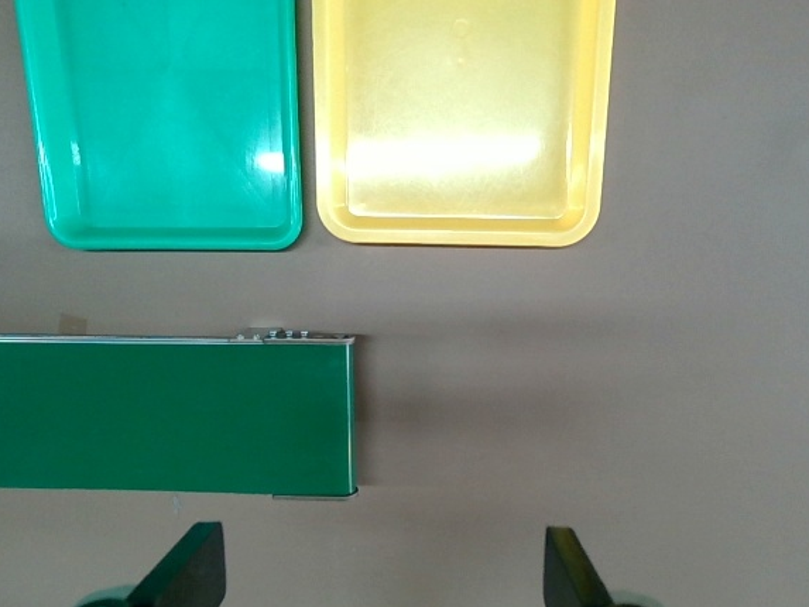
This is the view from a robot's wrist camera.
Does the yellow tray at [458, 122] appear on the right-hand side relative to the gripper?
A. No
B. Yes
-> B. Yes
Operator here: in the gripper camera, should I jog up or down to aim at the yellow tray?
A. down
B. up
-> B. up
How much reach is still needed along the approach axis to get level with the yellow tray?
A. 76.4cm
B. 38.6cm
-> B. 38.6cm
